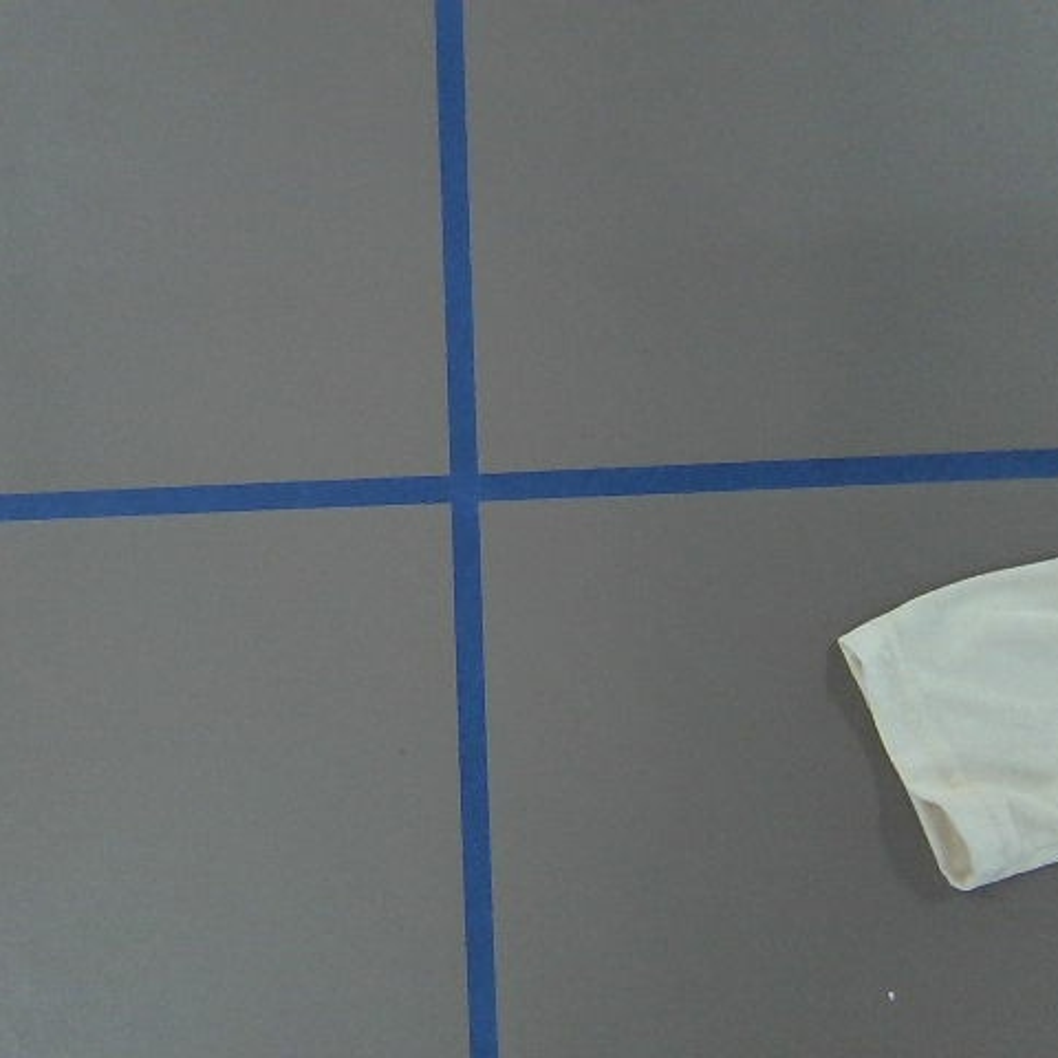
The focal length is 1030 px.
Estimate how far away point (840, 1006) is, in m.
0.350
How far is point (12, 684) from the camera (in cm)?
37.3
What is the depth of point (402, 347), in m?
0.366
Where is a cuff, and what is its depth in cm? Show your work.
Position in the image: (933, 737)
Opposite edges: (865, 624), (993, 880)
Size in the image = √((993 − 865)² + (880 − 624)²) = 286 px
Physical size ≈ 9.1 cm
Depth = focal length × physical size ÷ size in the image = 1030 × 9.1 ÷ 286 = 32.8 cm
